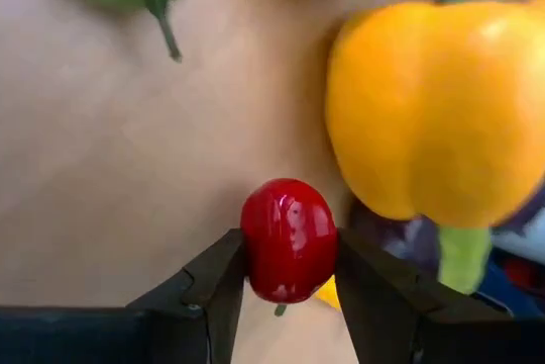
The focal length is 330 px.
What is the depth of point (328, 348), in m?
0.215
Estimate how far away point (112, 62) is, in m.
0.082
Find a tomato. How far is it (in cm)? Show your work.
Position in the image: (288, 220)
Endpoints: (280, 179), (300, 301)
Apparent size = √((300 - 280)² + (301 - 179)²) = 124 px
Actual size ≈ 3.9 cm
Distance from the camera = focal length · actual size / apparent size = 330 · 3.9 / 124 = 10.4 cm
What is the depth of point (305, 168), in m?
0.143
